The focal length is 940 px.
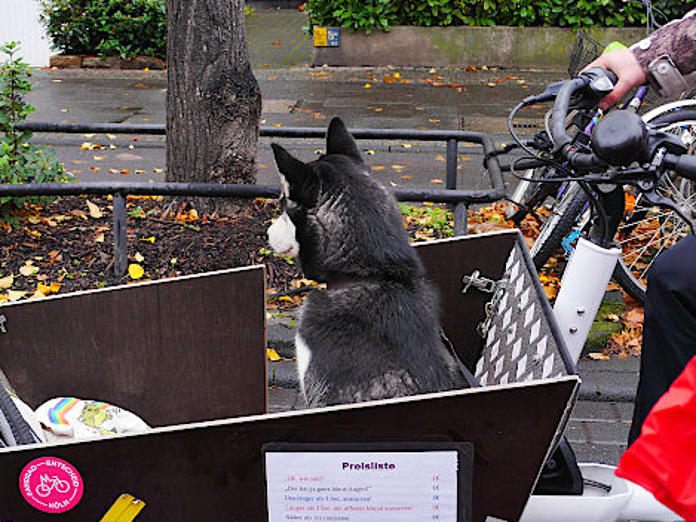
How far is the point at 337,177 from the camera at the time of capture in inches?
105

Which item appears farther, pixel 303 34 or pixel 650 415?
pixel 303 34

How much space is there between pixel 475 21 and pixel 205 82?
706 centimetres

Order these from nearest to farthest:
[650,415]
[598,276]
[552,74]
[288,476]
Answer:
[650,415]
[288,476]
[598,276]
[552,74]

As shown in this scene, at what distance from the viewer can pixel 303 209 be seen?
2.65 meters

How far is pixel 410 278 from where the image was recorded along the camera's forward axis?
8.34 ft

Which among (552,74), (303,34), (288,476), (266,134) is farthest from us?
(303,34)

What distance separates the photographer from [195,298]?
282 centimetres

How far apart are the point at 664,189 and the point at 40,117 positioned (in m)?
7.06

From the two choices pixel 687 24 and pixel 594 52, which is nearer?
pixel 687 24

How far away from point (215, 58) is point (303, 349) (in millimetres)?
3478

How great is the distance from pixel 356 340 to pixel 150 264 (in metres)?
3.09

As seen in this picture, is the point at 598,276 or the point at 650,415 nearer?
the point at 650,415

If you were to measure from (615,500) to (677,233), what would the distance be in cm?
345

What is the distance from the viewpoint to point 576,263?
2.31 metres

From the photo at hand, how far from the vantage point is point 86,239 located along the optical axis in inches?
228

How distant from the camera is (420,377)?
7.80ft

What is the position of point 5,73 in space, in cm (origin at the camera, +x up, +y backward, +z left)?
(118, -586, 215)

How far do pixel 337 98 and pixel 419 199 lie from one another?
6.29 m

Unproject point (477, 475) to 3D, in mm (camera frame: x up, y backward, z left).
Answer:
(-433, -1905, -260)

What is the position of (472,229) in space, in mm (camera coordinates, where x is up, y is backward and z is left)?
(217, -6502, -850)

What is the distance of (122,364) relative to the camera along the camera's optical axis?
284 centimetres

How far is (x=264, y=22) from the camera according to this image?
16.7 m
